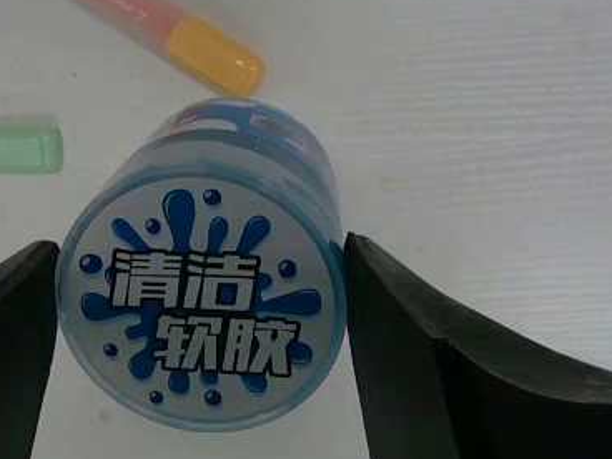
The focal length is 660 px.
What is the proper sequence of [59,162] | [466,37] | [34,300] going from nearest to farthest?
[34,300] → [466,37] → [59,162]

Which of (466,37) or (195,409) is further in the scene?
(466,37)

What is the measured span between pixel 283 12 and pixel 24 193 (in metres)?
0.17

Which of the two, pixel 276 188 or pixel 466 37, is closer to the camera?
pixel 276 188

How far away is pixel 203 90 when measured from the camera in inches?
12.35

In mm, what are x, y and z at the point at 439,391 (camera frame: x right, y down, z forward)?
(16, 20, 85)

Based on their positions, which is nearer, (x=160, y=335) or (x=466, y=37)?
(x=160, y=335)

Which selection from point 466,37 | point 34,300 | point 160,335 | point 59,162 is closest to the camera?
point 34,300

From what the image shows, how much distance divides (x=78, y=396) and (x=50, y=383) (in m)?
0.02

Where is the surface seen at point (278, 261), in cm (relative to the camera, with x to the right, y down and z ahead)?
(-0.6, 0.7, 13.7)

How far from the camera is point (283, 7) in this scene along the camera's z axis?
0.30m

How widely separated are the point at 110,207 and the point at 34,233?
0.768 ft

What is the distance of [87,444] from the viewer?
37.5 cm

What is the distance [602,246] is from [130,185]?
0.26m

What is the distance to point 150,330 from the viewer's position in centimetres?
14.4

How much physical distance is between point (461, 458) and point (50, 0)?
0.30 meters

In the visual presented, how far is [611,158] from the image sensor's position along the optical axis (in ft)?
1.01

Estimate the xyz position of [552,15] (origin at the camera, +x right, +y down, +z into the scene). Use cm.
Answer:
(10.8, -9.4, 29.3)

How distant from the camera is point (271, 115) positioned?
182mm

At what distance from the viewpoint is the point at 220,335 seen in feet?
0.47

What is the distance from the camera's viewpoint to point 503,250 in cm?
32.4

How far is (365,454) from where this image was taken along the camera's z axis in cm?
36.1

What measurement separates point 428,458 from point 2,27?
12.12 inches
